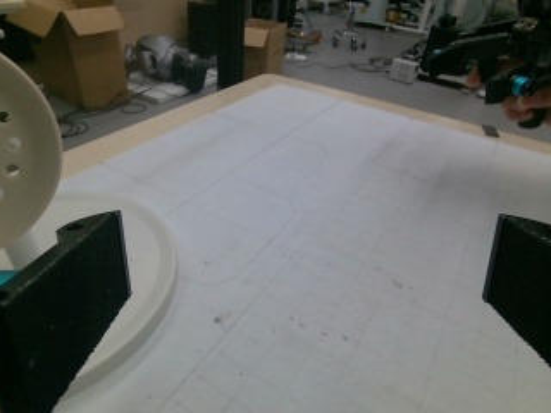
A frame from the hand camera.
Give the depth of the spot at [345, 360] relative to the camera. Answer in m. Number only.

0.244

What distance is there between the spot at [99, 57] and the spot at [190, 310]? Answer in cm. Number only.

216.4

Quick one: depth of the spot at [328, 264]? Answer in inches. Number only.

12.5

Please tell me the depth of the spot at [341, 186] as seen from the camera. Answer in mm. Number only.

422

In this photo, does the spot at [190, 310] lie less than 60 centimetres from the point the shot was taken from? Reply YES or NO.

YES

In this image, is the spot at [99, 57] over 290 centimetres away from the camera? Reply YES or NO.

NO

